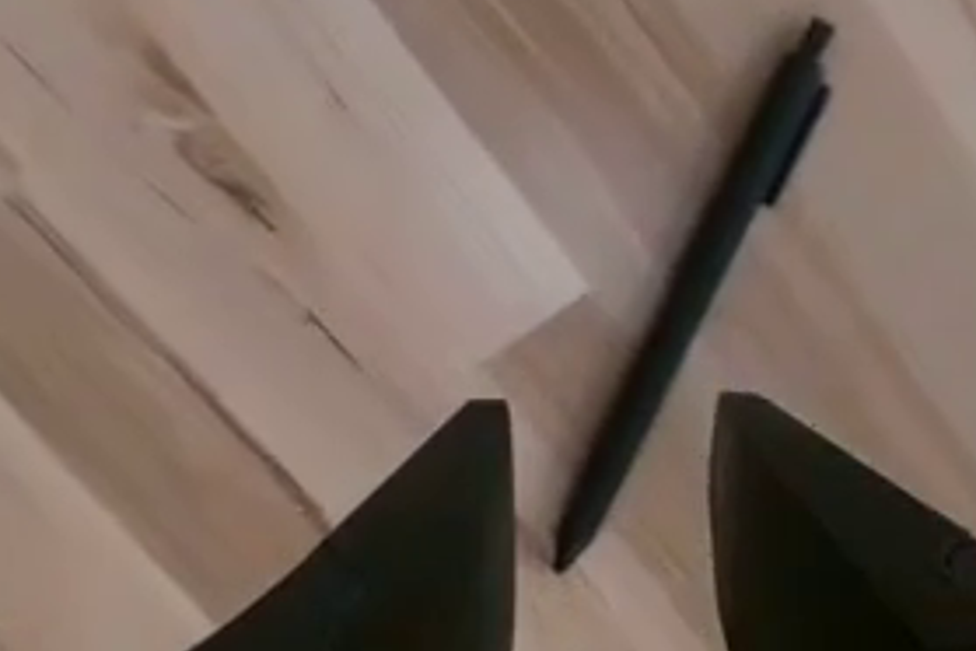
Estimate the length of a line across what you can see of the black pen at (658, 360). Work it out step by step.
Real size: about 14.2 cm
Edges: (553, 564), (831, 26)
Size in pixels = sqrt((831 - 553)^2 + (564 - 26)^2) = 606 px
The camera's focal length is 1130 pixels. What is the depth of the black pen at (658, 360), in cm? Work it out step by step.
Distance = focal length * real size / size in pixels = 1130 * 14.2 / 606 = 26.5 cm
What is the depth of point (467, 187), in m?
0.259
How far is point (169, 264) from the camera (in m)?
0.265
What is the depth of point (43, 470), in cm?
27.9
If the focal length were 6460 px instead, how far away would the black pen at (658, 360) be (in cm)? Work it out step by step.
Distance = focal length * real size / size in pixels = 6460 * 14.2 / 606 = 151.4 cm
